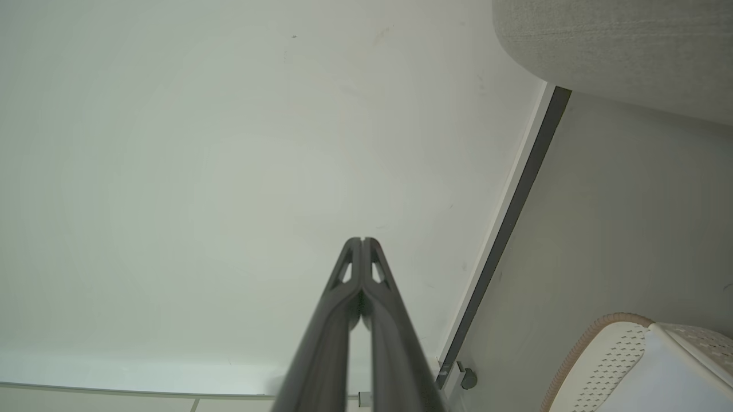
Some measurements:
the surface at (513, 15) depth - 28 cm
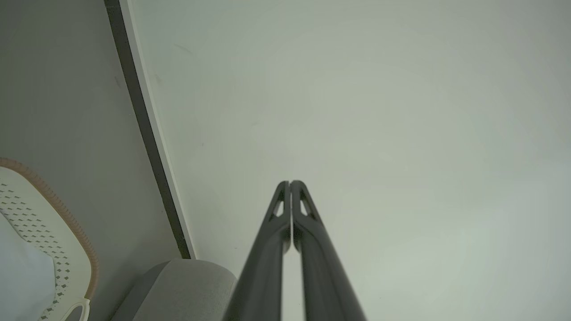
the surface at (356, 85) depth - 62 cm
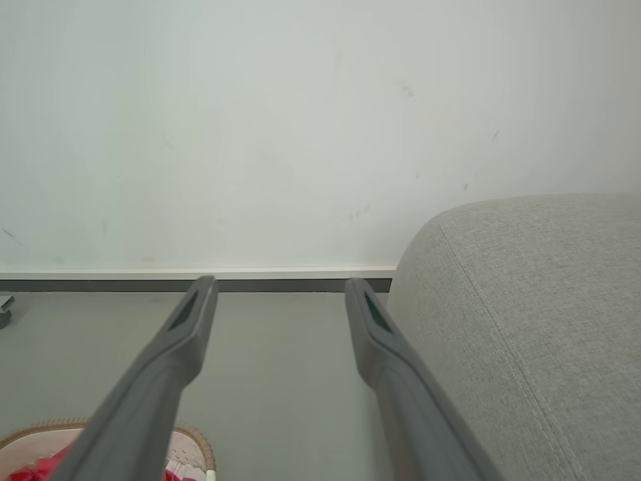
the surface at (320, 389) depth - 56 cm
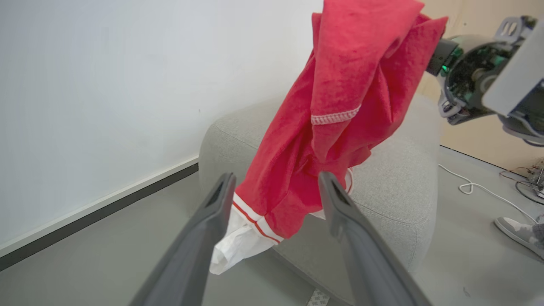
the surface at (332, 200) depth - 9 cm
